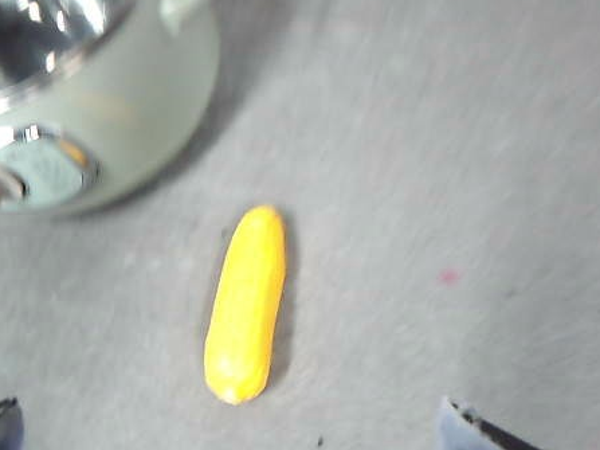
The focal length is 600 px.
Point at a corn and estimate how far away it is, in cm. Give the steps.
Position in the image: (239, 340)
Opposite edges: (229, 403), (261, 205)
Span in the image = √((261 - 229)² + (403 - 205)²) = 201 px
Real span ≈ 13.5 cm
Distance from the camera = focal length · real span / span in the image = 600 · 13.5 / 201 = 40.3 cm
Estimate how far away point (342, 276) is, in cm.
40.2
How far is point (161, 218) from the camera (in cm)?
45.5
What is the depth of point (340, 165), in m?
0.430
